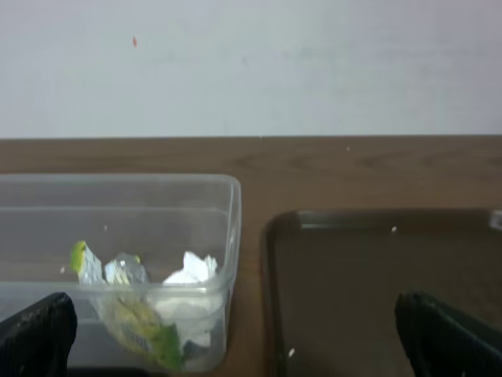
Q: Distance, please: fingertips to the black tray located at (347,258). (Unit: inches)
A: 10.9
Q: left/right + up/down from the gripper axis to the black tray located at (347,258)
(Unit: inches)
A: right by 4.4 / down by 5.6
